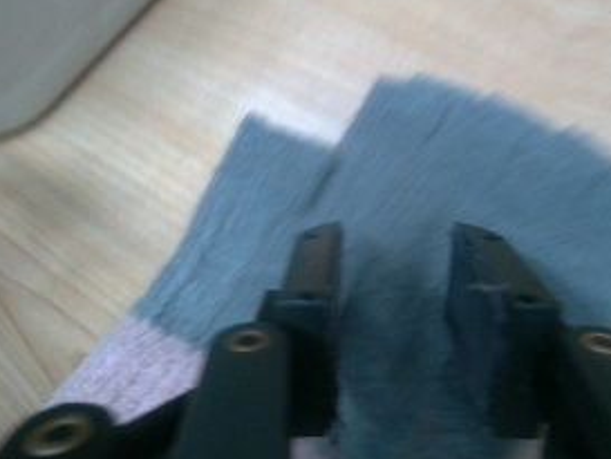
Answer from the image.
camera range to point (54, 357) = 0.153 meters
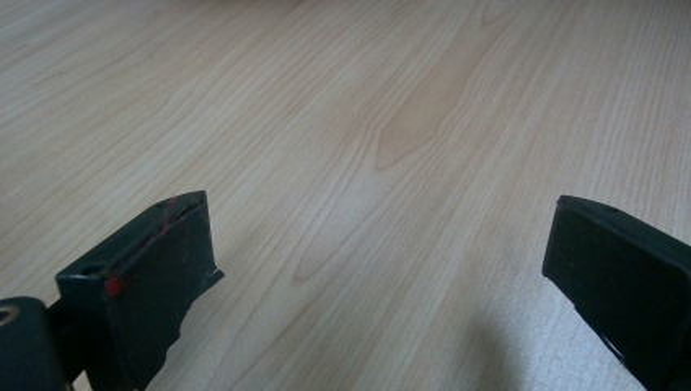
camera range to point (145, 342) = 0.064 meters
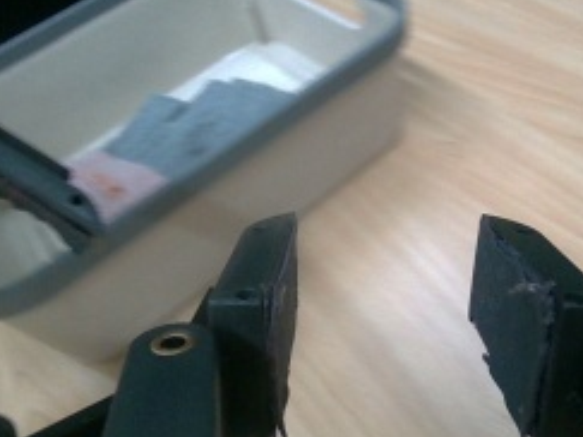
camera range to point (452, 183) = 0.307 meters
